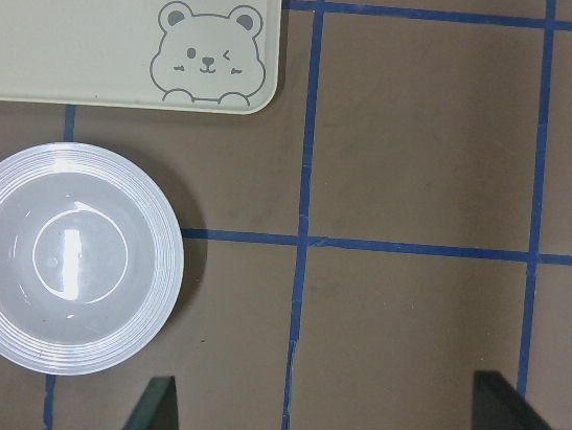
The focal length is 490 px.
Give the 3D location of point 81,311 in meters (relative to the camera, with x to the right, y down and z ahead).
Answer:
(-0.206, 0.097, 0.490)

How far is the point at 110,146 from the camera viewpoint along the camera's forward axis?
49.3cm

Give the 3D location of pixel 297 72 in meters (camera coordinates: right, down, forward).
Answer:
(0.012, -0.144, 0.492)

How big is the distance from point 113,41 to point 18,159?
5.86 inches

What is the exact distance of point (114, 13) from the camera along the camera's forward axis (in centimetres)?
48.7

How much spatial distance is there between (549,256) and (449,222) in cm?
11.0

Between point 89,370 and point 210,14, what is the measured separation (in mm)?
370

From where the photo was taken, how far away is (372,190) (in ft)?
1.630

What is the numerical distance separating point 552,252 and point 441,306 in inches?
4.98

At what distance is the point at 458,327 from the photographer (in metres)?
0.502

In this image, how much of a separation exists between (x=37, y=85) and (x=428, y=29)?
40.0 centimetres

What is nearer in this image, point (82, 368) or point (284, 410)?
point (82, 368)

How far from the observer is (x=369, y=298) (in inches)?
19.69

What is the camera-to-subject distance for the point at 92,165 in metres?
0.463

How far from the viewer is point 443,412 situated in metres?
0.504

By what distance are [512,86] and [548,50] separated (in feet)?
0.169

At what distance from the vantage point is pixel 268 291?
19.65 inches

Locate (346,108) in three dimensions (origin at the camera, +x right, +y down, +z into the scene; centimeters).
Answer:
(6.2, -10.9, 49.4)

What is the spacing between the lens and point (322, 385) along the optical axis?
0.502m
